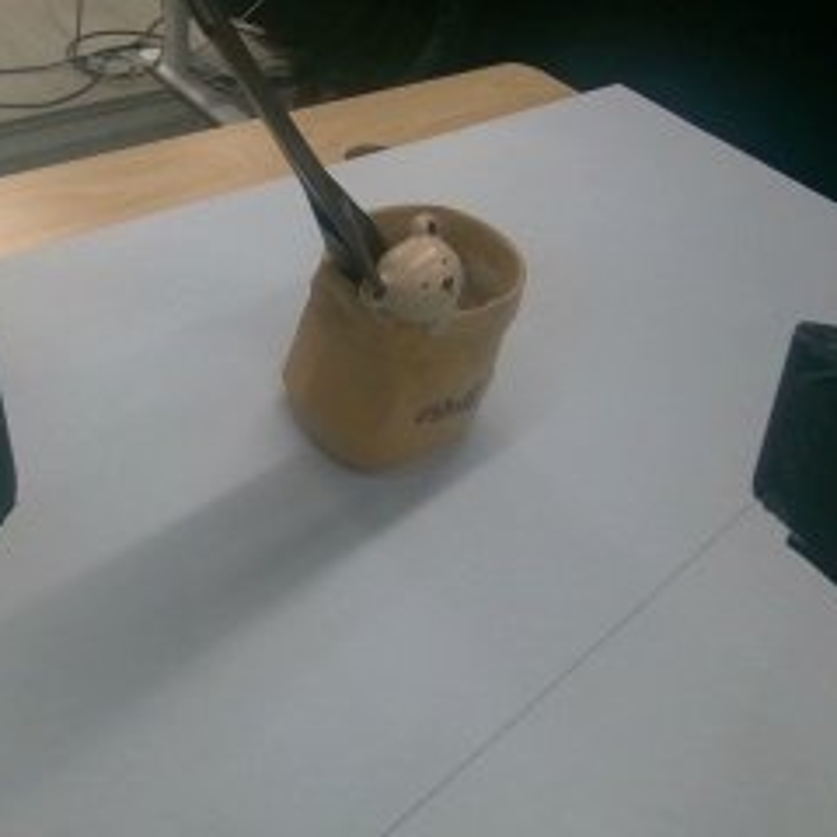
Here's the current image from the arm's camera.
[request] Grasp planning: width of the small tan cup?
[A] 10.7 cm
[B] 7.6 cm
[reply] [B] 7.6 cm
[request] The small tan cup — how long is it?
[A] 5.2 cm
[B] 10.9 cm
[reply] [B] 10.9 cm
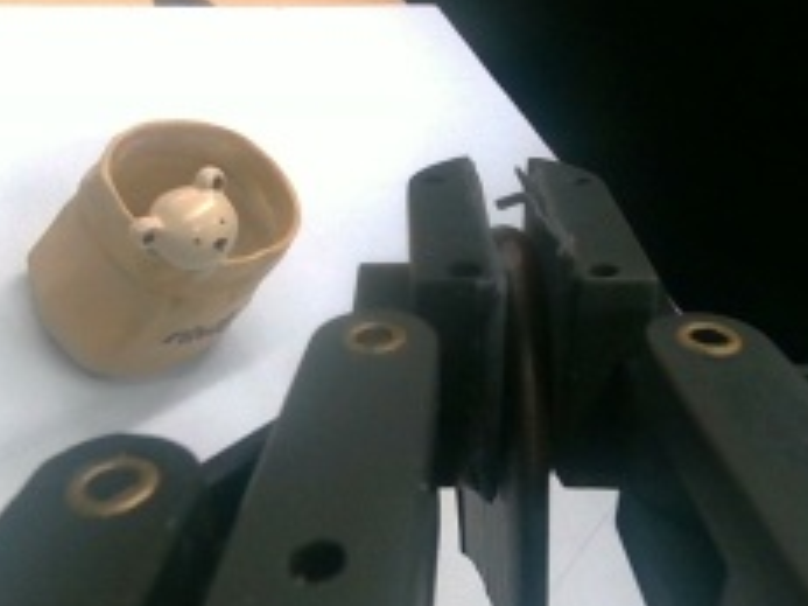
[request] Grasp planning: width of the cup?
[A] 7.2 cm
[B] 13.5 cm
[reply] [A] 7.2 cm
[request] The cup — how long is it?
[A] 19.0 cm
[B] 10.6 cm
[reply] [B] 10.6 cm
